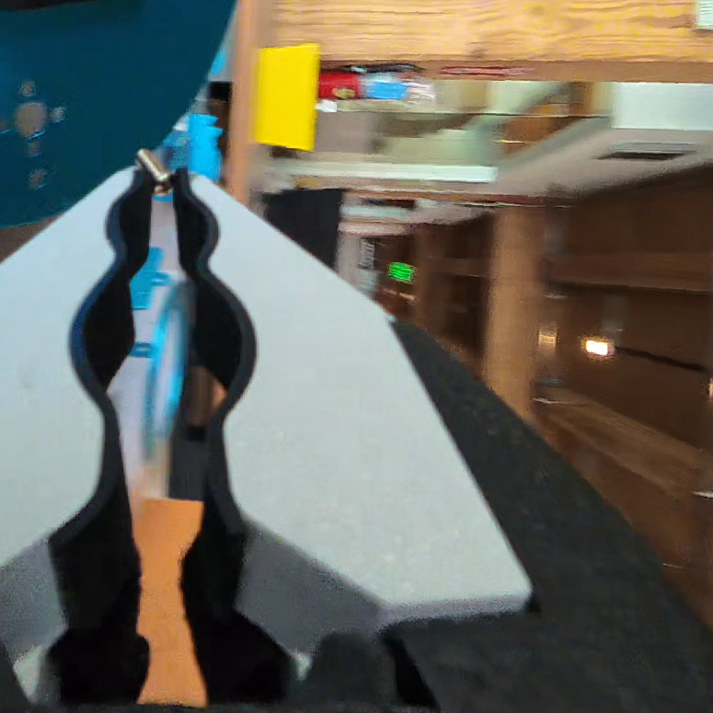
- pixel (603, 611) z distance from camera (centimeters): 7.3
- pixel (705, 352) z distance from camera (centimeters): 548.3
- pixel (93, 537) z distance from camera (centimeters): 6.9
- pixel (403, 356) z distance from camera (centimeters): 9.5
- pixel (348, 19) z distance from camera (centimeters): 247.4
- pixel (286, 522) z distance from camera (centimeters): 7.3
